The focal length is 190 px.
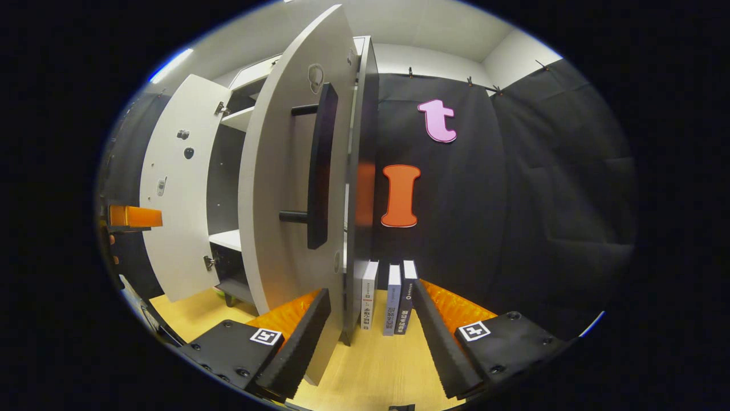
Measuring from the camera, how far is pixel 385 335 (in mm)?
495

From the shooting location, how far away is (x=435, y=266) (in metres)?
0.847

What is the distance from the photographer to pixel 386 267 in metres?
0.878

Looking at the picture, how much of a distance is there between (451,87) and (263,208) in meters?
1.227

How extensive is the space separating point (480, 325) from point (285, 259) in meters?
0.161

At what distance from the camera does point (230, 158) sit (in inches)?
21.46

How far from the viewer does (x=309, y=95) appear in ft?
0.514

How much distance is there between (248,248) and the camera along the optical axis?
4.34 inches

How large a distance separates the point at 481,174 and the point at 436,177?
0.249 metres

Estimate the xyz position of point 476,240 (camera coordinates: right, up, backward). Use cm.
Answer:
(56.6, -17.7, -80.0)

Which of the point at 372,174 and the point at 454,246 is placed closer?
the point at 372,174

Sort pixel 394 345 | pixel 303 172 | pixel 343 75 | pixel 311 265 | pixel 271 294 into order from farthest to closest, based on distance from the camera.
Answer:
1. pixel 394 345
2. pixel 343 75
3. pixel 311 265
4. pixel 303 172
5. pixel 271 294

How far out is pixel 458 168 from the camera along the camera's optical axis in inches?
31.62

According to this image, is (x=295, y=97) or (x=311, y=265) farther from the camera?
(x=311, y=265)

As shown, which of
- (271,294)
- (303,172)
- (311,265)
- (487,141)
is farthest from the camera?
(487,141)

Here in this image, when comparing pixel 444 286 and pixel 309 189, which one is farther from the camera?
pixel 444 286

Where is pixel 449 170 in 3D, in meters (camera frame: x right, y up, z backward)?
(0.413, 0.222, -0.812)

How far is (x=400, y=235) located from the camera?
86.3cm

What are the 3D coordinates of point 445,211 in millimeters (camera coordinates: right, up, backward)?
(385, -7, -829)

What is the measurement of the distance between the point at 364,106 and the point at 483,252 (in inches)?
36.20

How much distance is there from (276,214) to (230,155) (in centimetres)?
65.8

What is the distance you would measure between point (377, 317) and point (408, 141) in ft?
2.985

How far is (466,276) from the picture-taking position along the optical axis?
2.667 feet
